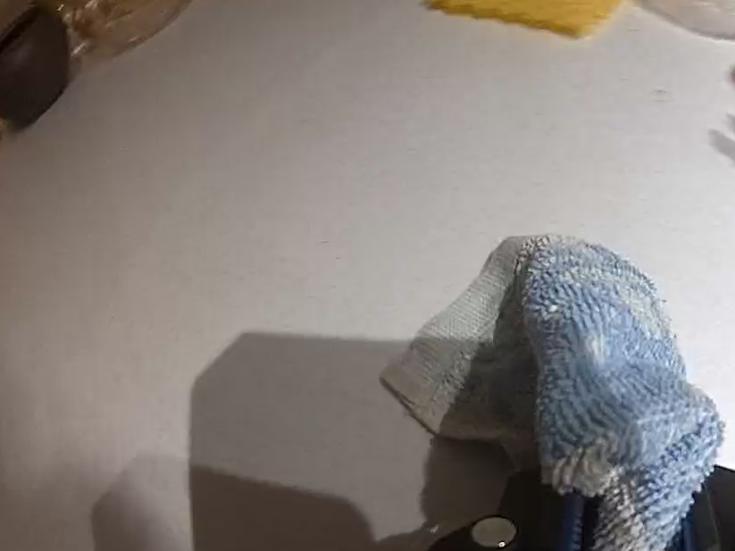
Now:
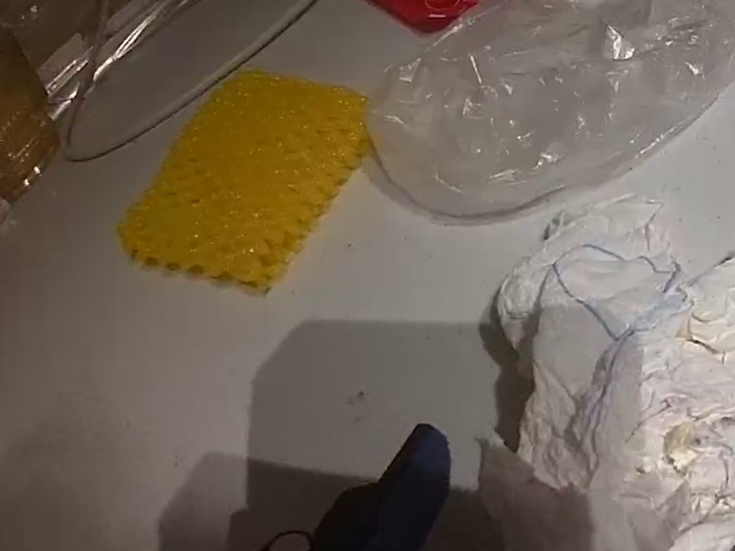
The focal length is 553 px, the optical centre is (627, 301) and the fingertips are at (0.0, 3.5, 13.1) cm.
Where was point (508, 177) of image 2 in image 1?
out of view
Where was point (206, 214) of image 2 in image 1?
out of view
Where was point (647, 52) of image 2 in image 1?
out of view
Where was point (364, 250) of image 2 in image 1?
[644, 33]
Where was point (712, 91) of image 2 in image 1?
out of view
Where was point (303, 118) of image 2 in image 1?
out of view
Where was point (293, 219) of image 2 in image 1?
[599, 6]
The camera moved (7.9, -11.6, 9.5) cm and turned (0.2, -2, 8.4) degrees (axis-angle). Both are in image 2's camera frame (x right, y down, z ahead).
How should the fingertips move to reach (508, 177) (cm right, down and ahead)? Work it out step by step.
Match in image 1: out of view, so can't triangulate
Depth: about 15.5 cm
Right of the camera: about -3.5 cm
Down from the camera: about -3.6 cm
Offset = (right, down, depth) - fingertips = (-3.5, -3.6, 15.5) - (0.0, 3.5, 13.1) = (-3.5, -7.1, 2.4) cm
Between the fingers? no
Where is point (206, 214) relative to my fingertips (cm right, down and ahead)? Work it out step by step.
Match in image 1: out of view, so can't triangulate
Depth: about 15.0 cm
Right of the camera: about -14.7 cm
Down from the camera: about -3.0 cm
Offset = (right, down, depth) - fingertips = (-14.7, -3.0, 15.0) - (0.0, 3.5, 13.1) = (-14.7, -6.5, 1.9) cm
Between the fingers? no
